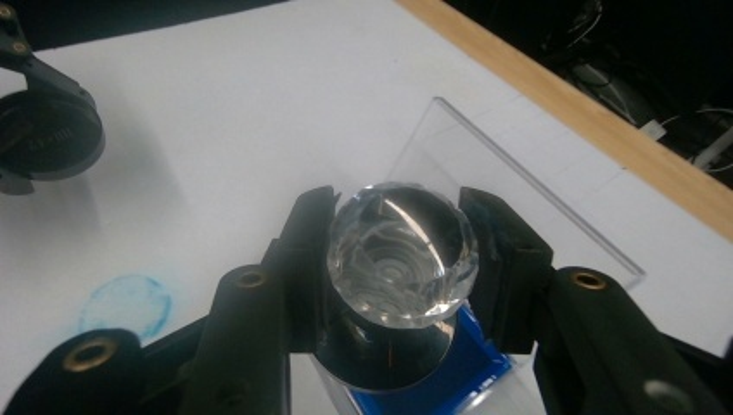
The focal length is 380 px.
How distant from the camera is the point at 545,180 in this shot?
1.037 ft

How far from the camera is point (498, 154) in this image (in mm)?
200

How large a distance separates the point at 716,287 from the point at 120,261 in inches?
16.11

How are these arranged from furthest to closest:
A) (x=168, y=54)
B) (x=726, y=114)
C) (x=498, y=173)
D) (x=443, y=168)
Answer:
(x=726, y=114), (x=168, y=54), (x=443, y=168), (x=498, y=173)

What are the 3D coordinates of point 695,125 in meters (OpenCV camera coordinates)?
(1.238, -0.307, 1.400)

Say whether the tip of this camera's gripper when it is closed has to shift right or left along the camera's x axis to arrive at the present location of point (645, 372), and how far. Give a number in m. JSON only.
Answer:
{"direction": "right", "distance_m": 0.027}

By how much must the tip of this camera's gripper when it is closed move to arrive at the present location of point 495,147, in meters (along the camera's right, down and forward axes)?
(0.061, -0.038, 0.089)

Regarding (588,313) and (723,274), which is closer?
(588,313)

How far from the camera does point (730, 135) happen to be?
1.241 metres

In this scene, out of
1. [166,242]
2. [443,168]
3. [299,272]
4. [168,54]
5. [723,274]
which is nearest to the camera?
[299,272]

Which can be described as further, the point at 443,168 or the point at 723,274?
the point at 723,274

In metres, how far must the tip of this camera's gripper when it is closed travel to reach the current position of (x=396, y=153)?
0.215

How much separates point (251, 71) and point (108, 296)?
239 mm

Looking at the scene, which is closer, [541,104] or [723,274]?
[723,274]

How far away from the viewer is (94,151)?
207 millimetres

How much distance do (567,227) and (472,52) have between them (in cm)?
34.5

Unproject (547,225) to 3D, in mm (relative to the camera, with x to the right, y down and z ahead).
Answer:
(91, 9, 188)

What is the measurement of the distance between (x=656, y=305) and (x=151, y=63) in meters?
0.467

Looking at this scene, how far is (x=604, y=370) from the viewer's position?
0.050 metres

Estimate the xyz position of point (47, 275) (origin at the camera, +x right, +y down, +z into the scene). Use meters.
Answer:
(-0.194, 0.042, 0.227)

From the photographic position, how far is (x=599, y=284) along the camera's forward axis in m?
0.068

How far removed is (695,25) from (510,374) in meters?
1.754

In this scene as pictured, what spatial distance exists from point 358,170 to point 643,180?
0.903ft

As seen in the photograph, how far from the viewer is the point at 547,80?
443 mm

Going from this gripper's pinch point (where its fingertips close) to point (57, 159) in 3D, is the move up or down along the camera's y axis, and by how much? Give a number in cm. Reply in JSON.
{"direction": "up", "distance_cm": 3.2}

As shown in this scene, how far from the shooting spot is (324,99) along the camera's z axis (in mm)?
352

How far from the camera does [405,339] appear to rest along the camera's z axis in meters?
0.097
